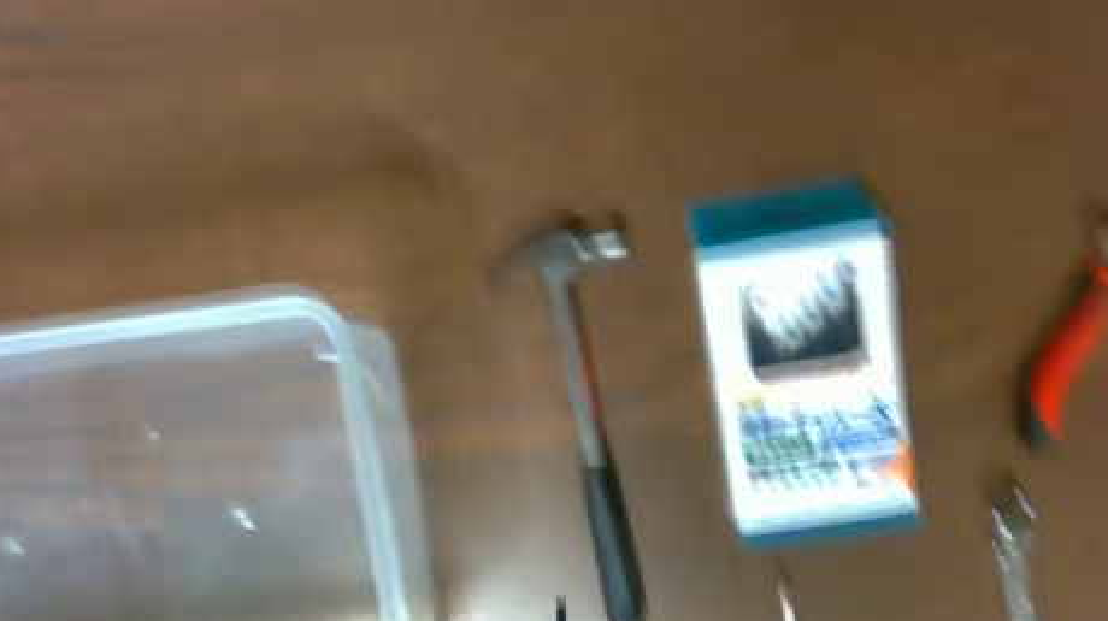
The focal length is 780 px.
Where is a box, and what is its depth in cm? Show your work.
Pixel: (791, 246)
Edges: (784, 191), (833, 534)
Apparent size = √((833 − 784)² + (534 − 191)²) = 346 px
True size ≈ 14.9 cm
Distance from the camera = focal length × true size / apparent size = 780 × 14.9 / 346 = 33.6 cm
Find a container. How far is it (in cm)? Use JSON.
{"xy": [116, 607], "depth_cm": 38.2}
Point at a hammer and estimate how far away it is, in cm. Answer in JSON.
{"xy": [572, 249], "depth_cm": 33.3}
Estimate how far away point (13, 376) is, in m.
0.371
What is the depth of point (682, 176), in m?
0.340
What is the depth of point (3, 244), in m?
0.363
